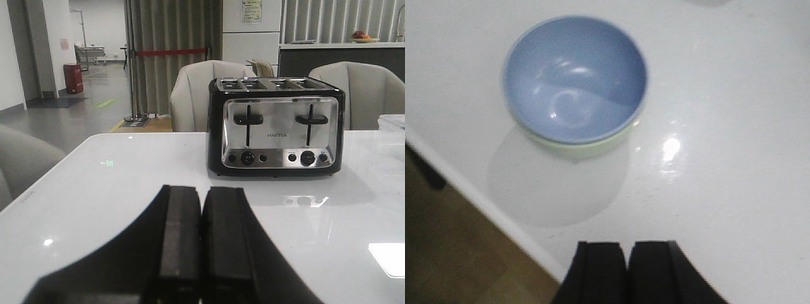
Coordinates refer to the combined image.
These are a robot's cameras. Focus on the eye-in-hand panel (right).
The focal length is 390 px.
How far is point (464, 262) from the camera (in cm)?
111.3
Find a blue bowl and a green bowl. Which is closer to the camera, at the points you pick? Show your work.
Blue bowl: at (575, 78), depth ≈ 42.4 cm
Green bowl: at (577, 149), depth ≈ 35.3 cm
Comparison: 35.3 < 42.4
Answer: green bowl
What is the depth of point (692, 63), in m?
0.48
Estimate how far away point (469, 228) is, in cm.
115.9
